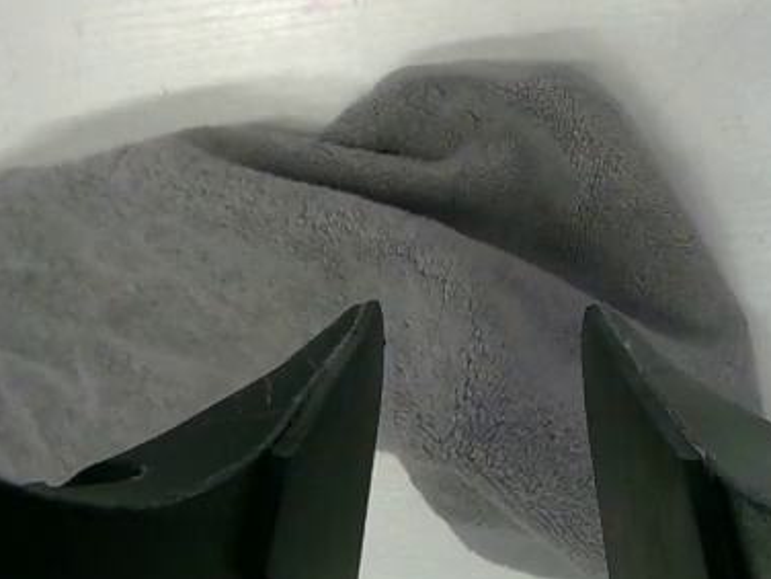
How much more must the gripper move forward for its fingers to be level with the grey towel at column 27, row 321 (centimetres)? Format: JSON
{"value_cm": 10.2}
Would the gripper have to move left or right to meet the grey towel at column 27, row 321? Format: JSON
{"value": "left"}
